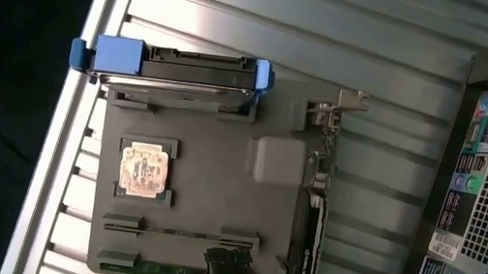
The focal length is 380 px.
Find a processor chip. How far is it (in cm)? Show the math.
Location: (143, 167)
Endpoints: (140, 197), (147, 143)
Size in pixels = sqrt((147 - 140)^2 + (197 - 143)^2) = 54 px
Actual size ≈ 5.0 cm
Distance = focal length * actual size / size in pixels = 380 * 5.0 / 54 = 35.2 cm
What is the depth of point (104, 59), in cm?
21.6
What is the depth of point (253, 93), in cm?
22.9
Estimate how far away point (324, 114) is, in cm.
29.9
